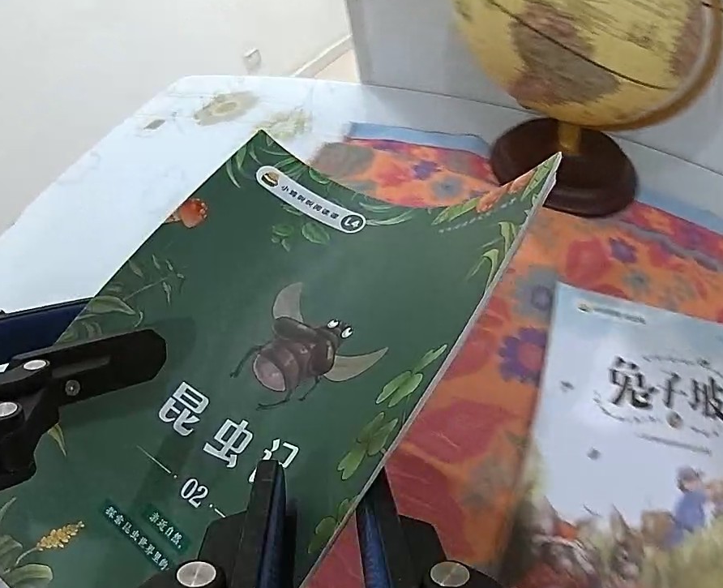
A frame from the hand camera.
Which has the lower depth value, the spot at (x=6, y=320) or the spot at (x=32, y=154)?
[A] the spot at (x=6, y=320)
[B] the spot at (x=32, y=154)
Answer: [A]
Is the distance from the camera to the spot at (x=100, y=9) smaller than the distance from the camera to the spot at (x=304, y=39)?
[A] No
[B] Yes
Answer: [B]
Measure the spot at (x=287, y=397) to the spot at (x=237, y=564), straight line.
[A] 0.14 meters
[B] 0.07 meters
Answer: [B]
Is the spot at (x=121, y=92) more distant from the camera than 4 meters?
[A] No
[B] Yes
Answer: [A]
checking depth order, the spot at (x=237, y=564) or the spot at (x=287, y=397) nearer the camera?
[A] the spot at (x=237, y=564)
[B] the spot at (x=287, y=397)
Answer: [A]
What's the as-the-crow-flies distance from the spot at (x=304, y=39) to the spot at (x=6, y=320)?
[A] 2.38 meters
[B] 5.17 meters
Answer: [A]
